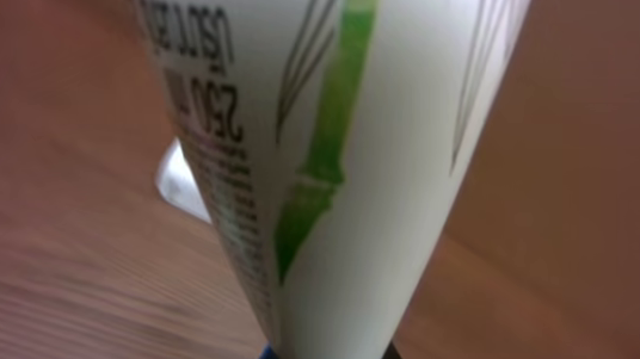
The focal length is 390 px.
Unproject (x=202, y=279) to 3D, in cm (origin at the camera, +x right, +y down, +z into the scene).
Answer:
(-12.7, 10.9, 42.0)

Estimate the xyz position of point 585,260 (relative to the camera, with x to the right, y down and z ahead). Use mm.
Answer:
(418, 128, 593)

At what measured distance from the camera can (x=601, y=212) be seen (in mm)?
622

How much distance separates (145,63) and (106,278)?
0.903 feet

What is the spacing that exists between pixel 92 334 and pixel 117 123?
234 millimetres

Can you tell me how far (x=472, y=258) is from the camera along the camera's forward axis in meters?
0.55

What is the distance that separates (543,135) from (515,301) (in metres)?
0.27

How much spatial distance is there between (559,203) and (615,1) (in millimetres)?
320

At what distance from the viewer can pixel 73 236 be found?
396mm

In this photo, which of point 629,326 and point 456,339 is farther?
point 629,326

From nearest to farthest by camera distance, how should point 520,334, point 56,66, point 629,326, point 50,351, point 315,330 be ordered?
point 315,330 < point 50,351 < point 56,66 < point 520,334 < point 629,326

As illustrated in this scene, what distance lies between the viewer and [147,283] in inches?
15.78

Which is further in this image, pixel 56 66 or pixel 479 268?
pixel 479 268

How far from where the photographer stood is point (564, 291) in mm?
568

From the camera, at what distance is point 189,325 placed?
1.303 ft

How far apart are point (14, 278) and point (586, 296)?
731mm

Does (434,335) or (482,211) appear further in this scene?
(482,211)

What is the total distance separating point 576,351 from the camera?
54.2cm

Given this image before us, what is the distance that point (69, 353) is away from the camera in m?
0.36

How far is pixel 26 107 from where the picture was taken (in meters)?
0.43

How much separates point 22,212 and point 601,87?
836 millimetres

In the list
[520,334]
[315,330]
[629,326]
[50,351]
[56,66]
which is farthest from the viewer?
[629,326]

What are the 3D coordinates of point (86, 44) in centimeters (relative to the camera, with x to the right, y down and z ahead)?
(-29.2, -16.9, 49.0)
